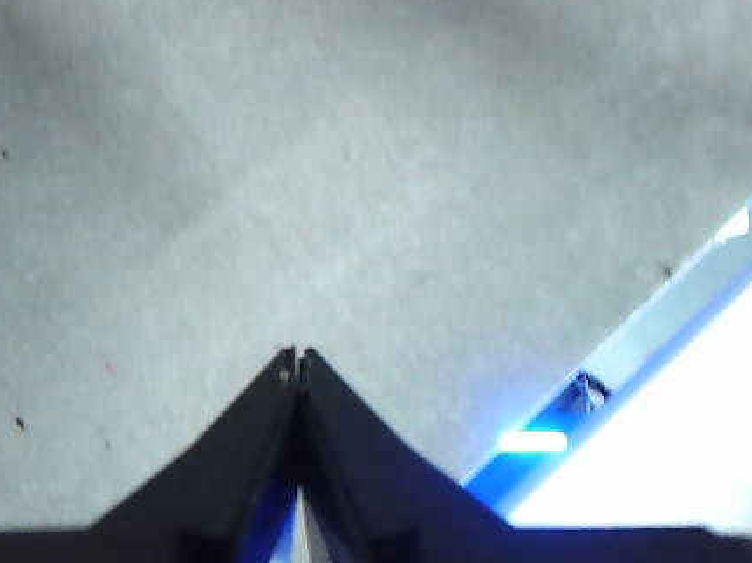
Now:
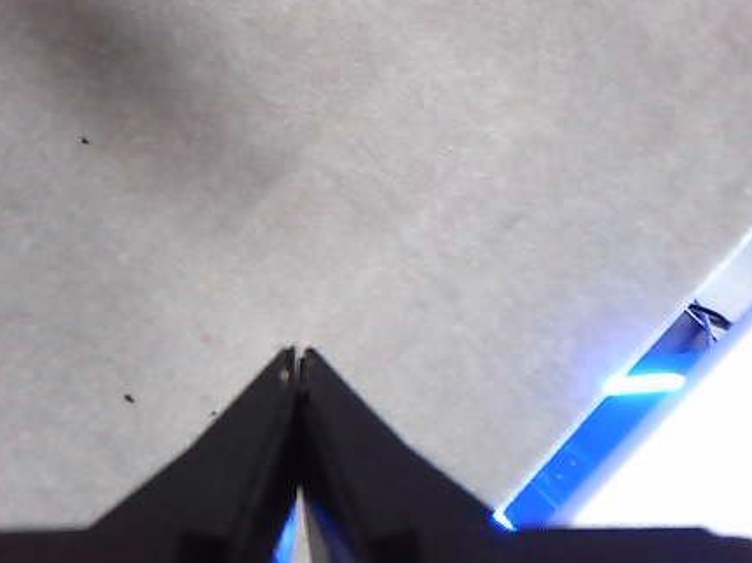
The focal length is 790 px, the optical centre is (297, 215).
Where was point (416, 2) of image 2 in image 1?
[351, 59]
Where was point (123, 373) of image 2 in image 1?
[16, 396]
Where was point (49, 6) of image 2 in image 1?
out of view
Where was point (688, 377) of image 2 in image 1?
[570, 440]
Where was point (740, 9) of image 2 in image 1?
[645, 104]
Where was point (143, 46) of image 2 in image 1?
[78, 66]
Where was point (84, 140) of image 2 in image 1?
[4, 154]
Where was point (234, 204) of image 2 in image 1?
[153, 235]
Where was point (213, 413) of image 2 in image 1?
[107, 446]
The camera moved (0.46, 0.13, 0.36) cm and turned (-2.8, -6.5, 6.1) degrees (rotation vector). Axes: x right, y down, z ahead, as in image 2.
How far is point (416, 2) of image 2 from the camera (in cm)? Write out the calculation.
Match in image 1: (351, 59)
Lens distortion: small
Corrected for the turn = (351, 59) rotated by (2.8, 6.5, -6.1) degrees = (424, 6)
Parallax in x = 424 - 416 = 8 px, too small to triangulate
Depth ≈ 39.3 cm
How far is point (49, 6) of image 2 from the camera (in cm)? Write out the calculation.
Match in image 1: out of view, so can't triangulate
Depth ≈ 39.0 cm
